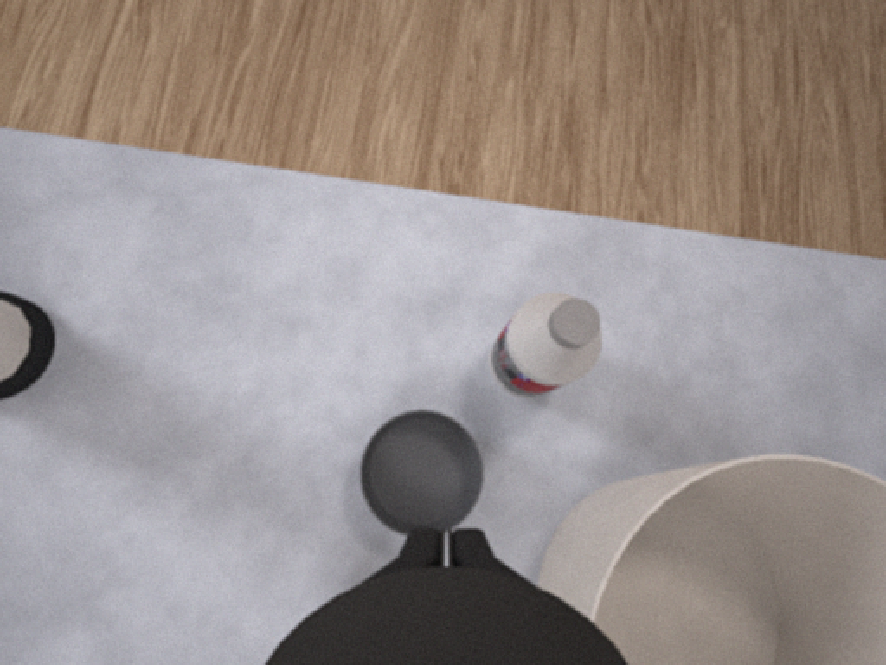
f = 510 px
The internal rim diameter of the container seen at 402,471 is 3.6 inches.
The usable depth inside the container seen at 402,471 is 1.4 inches.
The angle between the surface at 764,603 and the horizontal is 0°.
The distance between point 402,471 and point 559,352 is 6.8 inches.
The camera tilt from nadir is 14°.
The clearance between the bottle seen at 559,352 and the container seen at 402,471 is 2.1 inches.
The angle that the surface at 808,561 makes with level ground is 83°.
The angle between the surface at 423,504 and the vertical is 90°.
